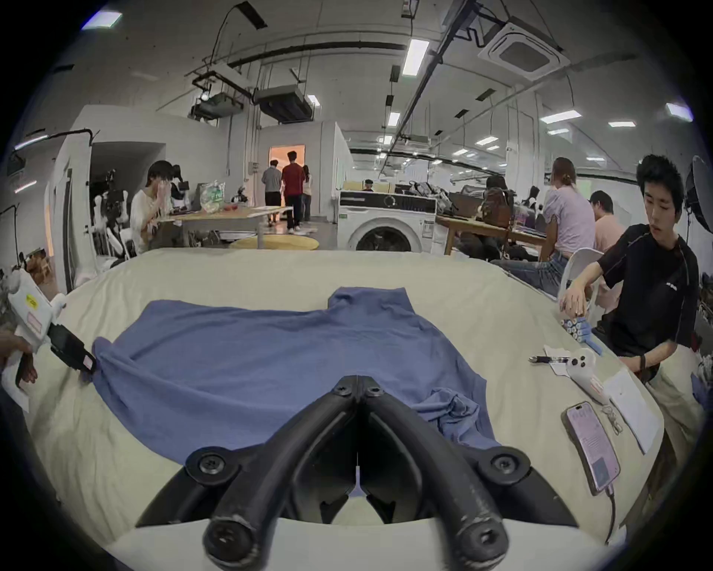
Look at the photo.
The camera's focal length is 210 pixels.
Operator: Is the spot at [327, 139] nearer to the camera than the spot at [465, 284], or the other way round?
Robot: The spot at [465, 284]
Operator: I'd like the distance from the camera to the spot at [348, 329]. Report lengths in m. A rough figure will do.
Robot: 0.36 m
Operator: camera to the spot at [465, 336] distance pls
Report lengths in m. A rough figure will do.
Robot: 0.37 m
